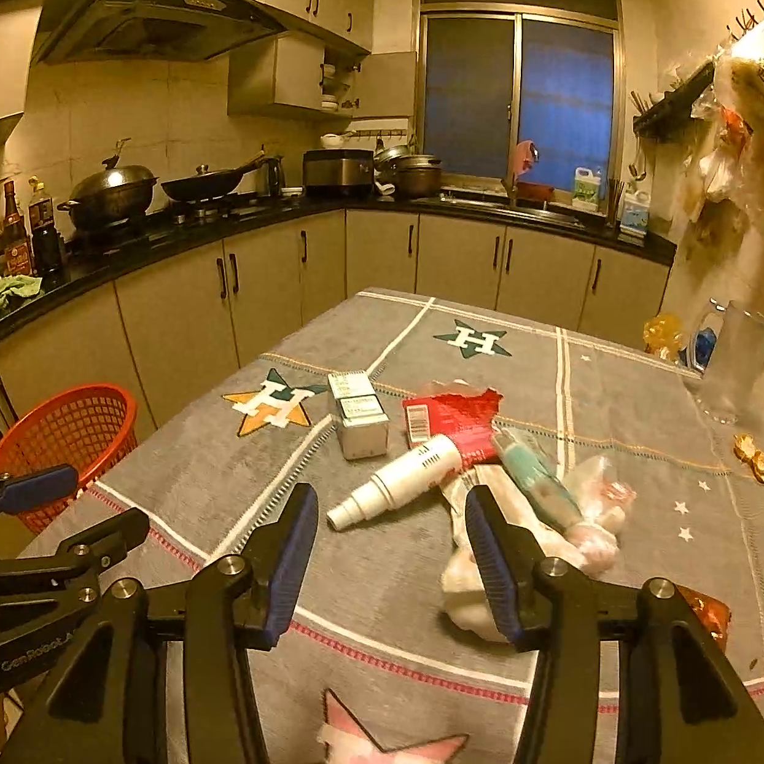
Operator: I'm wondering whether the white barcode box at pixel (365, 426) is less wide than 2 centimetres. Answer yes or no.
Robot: No.
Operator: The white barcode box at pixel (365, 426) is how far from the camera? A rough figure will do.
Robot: Its depth is about 28 centimetres.
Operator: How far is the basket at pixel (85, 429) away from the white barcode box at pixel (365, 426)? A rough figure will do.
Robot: My estimate is 38 centimetres.
